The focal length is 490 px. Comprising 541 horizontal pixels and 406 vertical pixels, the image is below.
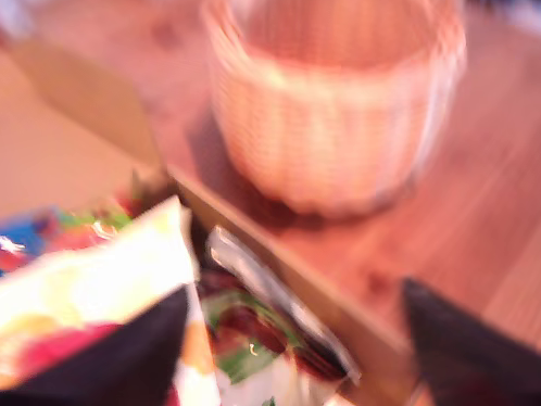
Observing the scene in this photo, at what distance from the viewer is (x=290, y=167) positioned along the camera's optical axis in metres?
0.33

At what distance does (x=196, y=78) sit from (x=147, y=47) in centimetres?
8.4

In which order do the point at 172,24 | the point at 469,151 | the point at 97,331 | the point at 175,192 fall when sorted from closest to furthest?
the point at 97,331
the point at 175,192
the point at 469,151
the point at 172,24

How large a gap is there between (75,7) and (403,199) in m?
0.46

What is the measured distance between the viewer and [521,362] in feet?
0.28

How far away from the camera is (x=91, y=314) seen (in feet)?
0.80

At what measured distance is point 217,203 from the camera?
11.67 inches

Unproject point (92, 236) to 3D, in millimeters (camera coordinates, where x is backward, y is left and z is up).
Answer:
(-266, 95, -18)

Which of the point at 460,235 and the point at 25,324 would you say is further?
the point at 460,235

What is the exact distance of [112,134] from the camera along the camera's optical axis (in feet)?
1.15

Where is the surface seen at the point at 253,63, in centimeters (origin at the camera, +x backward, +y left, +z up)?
(-30.1, 1.0, 8.6)

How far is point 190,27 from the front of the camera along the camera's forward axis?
0.56m

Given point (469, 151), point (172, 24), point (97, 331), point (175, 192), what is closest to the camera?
point (97, 331)

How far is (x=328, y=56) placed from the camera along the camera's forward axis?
0.47 meters

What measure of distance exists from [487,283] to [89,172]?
0.28 meters

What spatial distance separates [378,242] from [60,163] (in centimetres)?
22.9

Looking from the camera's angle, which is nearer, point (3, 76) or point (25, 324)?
point (25, 324)

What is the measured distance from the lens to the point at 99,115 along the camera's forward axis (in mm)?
367

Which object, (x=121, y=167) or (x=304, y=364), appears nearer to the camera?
(x=304, y=364)

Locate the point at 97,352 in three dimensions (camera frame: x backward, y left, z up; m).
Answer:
(-0.095, 0.033, -0.028)

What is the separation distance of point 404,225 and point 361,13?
18.3cm

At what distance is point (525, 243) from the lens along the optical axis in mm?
353

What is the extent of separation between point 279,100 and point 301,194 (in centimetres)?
7.9
